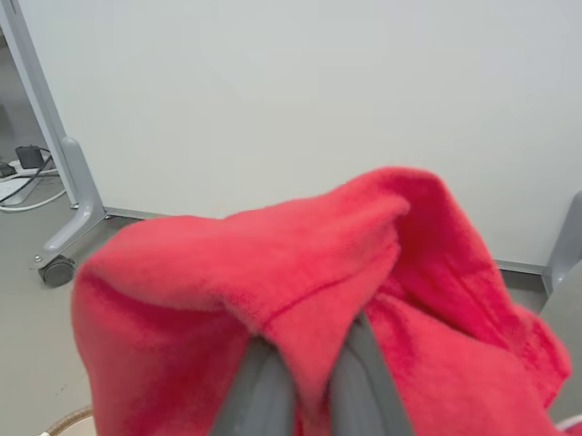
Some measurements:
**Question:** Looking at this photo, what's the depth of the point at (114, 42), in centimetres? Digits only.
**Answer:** 70.9

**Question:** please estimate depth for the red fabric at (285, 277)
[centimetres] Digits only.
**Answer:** 7.9

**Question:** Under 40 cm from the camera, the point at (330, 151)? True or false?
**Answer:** false

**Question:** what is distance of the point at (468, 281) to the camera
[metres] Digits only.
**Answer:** 0.105

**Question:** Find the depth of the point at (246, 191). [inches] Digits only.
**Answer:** 31.4

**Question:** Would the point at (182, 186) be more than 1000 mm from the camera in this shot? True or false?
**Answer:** false

